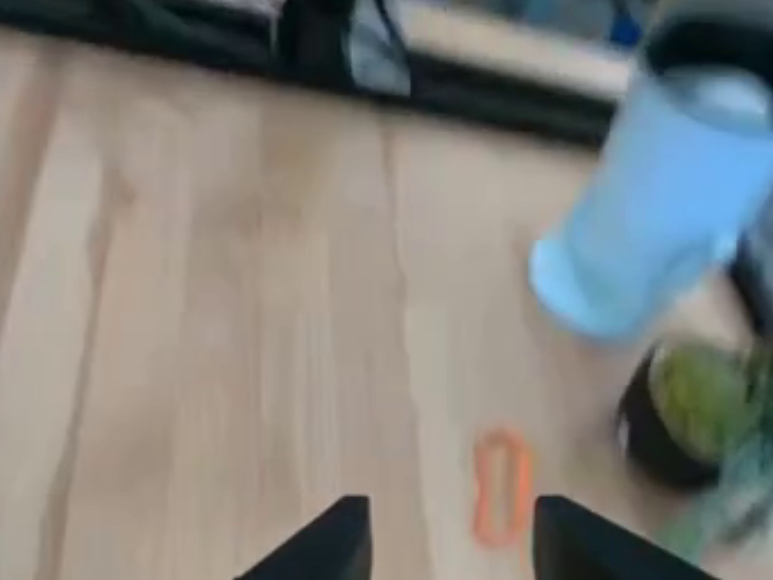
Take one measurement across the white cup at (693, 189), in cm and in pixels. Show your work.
Physical size ~ 9.8 cm
Endpoints: (606, 143), (752, 221)
Size in pixels = sqrt((752 - 606)**2 + (221 - 143)**2) = 166 px
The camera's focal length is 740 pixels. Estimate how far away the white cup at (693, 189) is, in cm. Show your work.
Distance = focal length * physical size / size in pixels = 740 * 9.8 / 166 = 43.7 cm
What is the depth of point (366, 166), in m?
0.557
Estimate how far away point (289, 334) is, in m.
0.449
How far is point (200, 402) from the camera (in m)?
0.405
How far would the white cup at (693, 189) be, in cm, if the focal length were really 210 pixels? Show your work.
Distance = focal length * physical size / size in pixels = 210 * 9.8 / 166 = 12.4 cm
